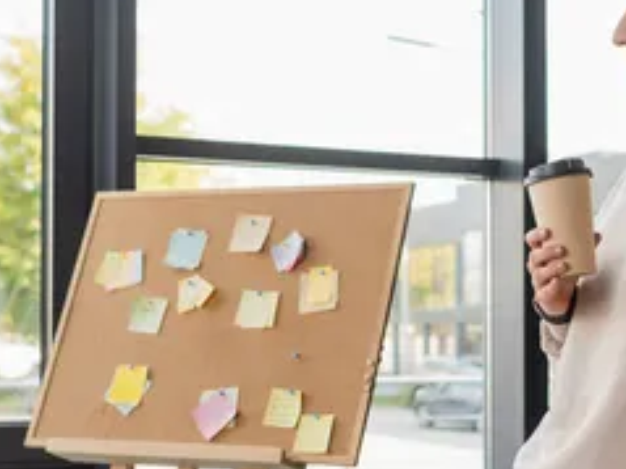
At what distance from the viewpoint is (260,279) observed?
8.54 feet

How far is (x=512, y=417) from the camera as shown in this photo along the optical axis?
3.47 metres

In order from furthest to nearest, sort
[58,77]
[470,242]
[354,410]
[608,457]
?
[470,242] > [58,77] > [354,410] > [608,457]

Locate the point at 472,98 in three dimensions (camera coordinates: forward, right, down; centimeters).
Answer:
(354, 37, -32)

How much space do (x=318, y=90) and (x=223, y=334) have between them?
91 centimetres

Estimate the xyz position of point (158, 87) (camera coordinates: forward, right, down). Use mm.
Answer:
(3109, -311, -296)

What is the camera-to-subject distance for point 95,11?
306 cm

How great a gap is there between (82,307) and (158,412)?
10.5 inches

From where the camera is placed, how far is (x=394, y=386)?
3.38 meters

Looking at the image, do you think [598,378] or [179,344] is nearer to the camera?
[598,378]

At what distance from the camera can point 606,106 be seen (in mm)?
3686

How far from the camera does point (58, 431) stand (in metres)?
2.63

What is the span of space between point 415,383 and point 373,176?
478 mm

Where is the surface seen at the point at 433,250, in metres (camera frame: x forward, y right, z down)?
(3.49, 0.28, 0.04)

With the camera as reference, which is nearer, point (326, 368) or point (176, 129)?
point (326, 368)

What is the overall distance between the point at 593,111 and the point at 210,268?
4.52 ft

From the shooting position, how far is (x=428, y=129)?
346 centimetres

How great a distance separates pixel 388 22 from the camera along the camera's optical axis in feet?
11.3

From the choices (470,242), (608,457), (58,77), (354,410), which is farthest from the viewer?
(470,242)

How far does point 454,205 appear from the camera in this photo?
139 inches

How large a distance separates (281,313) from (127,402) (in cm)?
31

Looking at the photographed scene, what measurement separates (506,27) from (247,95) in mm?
676

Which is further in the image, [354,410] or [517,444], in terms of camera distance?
[517,444]
